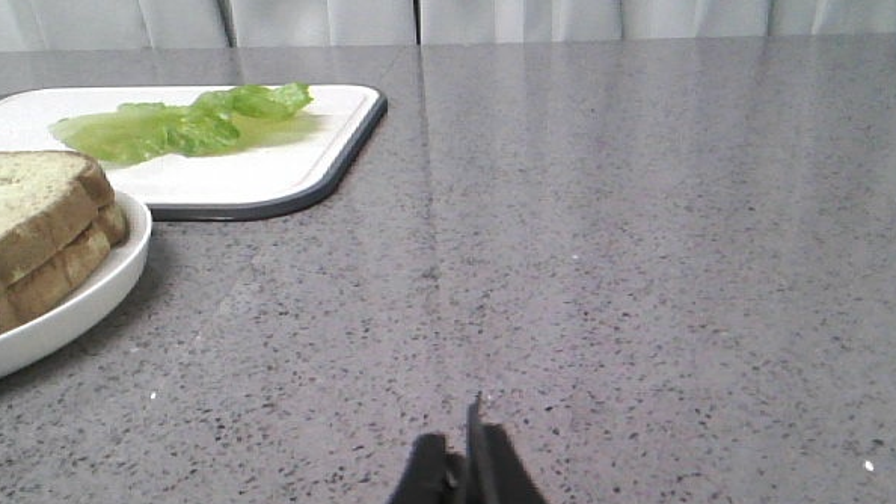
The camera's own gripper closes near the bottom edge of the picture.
Question: how far ahead along the gripper direction is the bread at pixel [47, 215]
Give it in millimeters.
Answer: 192 millimetres

Question: Where does the bread at pixel [47, 215] sit, left or right, with respect to the gripper?
Answer: left

